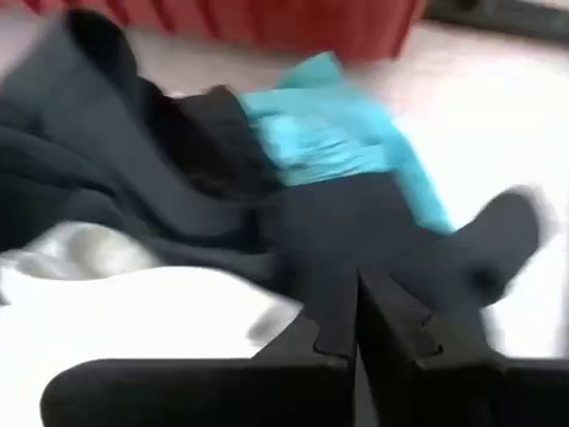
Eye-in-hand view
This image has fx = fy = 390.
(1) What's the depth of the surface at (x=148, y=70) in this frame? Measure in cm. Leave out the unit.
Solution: 30.5
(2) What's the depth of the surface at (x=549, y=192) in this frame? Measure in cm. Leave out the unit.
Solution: 25.9
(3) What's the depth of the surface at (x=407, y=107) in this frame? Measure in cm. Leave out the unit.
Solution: 28.1
